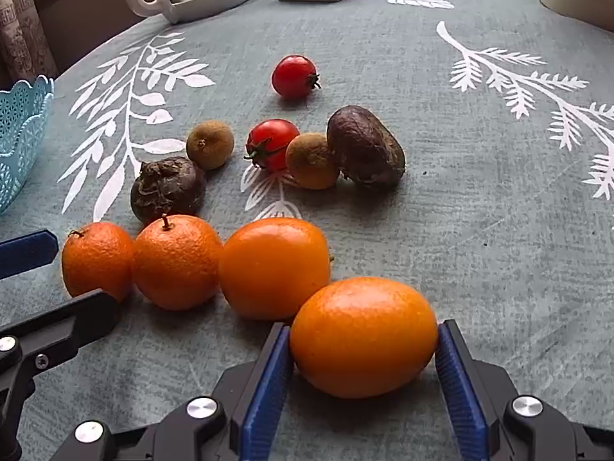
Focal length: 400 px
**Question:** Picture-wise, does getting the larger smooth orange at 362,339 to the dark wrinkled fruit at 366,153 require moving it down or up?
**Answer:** up

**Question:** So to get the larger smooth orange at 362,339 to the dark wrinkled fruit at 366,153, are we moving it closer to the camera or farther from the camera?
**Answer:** farther

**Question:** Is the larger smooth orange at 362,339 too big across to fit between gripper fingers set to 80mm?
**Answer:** No

